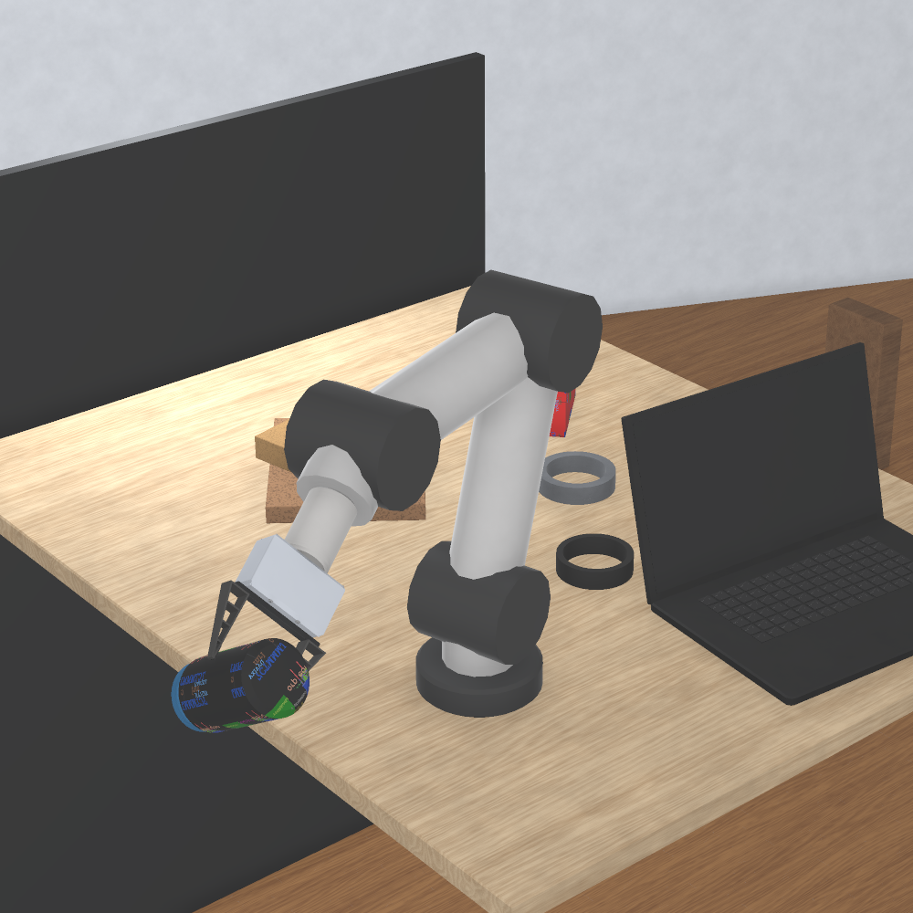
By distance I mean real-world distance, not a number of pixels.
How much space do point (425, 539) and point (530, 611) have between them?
0.375 metres

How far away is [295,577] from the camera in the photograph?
202.7 cm

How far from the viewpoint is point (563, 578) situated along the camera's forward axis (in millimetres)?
2546

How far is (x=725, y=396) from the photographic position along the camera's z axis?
2498 mm

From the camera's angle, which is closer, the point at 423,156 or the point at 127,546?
the point at 127,546

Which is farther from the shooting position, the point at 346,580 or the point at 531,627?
the point at 346,580

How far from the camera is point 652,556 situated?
2.471 metres

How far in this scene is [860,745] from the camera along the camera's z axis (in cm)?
382.9

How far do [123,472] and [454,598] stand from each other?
2.285 feet

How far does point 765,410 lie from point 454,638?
503 mm

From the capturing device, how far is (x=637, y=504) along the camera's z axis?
2.451 meters

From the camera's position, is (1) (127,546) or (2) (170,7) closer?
(1) (127,546)

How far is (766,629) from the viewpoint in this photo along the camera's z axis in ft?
7.963

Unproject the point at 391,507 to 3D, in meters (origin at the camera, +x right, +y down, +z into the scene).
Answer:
(-0.063, 0.049, 2.096)

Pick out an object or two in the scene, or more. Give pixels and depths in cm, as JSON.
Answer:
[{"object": "laptop", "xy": [774, 526], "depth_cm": 256.3}]

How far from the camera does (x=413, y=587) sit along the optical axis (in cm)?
229.1

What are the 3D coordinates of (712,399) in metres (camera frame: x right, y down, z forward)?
(0.293, -0.065, 2.488)

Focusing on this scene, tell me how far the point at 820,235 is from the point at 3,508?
3.291 meters
